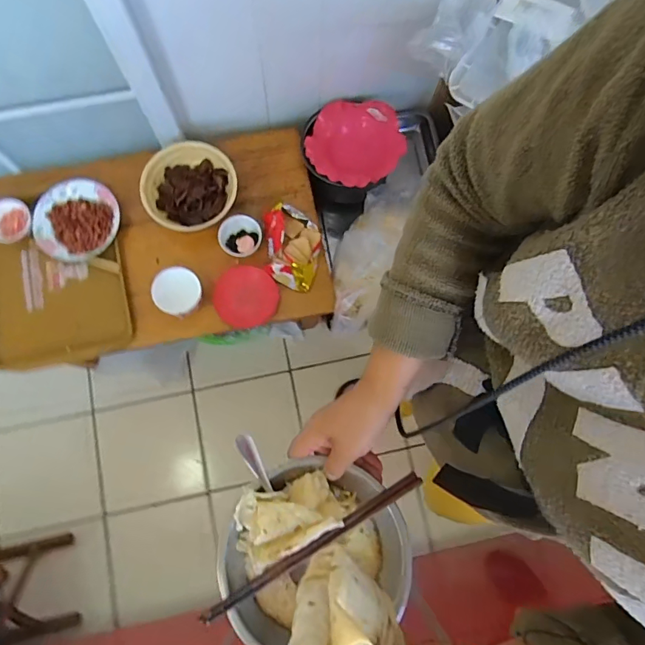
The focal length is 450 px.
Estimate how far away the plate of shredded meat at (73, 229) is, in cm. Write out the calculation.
Opposite edges: (31, 220), (120, 220)
Actual span ~ 20.9 cm
Span in the image = 120 - 31 = 89 px
Distance from the camera = focal length * actual span / span in the image = 450 * 20.9 / 89 = 105.7 cm
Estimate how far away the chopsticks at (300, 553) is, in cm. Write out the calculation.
Opposite edges: (200, 620), (418, 476)
Actual span ~ 26.1 cm
Span in the image = sqrt((418 - 200)**2 + (620 - 476)**2) = 261 px
Distance from the camera = focal length * actual span / span in the image = 450 * 26.1 / 261 = 45.0 cm
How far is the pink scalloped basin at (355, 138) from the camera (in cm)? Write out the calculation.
Opposite edges: (303, 144), (406, 144)
Actual span ~ 26.3 cm
Span in the image = 406 - 303 = 103 px
Distance from the camera = focal length * actual span / span in the image = 450 * 26.3 / 103 = 114.9 cm
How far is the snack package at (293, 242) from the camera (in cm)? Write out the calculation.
Opposite edges: (290, 205), (300, 292)
Actual span ~ 20.8 cm
Span in the image = sqrt((300 - 290)**2 + (292 - 205)**2) = 88 px
Distance from the camera = focal length * actual span / span in the image = 450 * 20.8 / 88 = 106.4 cm
